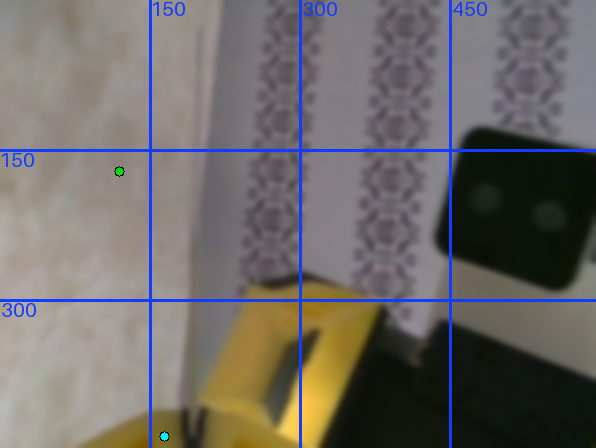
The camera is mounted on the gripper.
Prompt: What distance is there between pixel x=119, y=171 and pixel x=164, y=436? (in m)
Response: 0.486

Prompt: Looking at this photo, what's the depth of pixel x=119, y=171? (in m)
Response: 0.546

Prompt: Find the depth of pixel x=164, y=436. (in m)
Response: 0.082

